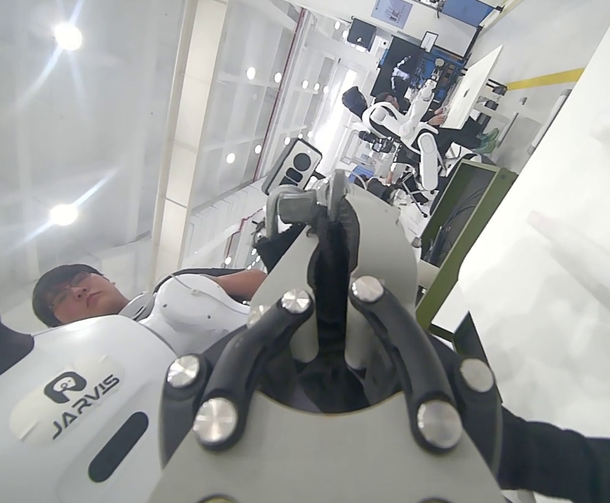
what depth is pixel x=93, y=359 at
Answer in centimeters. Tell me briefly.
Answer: From where the picture was taken, pixel x=93, y=359 is about 34.1 cm away.
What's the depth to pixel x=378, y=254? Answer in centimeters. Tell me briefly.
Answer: Pixel x=378, y=254 lies at roughly 10.1 cm from the camera.
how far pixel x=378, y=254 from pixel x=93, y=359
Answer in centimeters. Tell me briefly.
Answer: The distance of pixel x=378, y=254 from pixel x=93, y=359 is about 36.9 cm.
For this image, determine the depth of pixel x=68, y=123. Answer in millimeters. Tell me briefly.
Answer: The depth of pixel x=68, y=123 is 3262 mm.
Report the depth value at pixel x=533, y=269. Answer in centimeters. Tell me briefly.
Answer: Pixel x=533, y=269 appears at a camera distance of 38.8 cm.
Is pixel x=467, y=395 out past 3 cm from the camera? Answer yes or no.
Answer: Yes
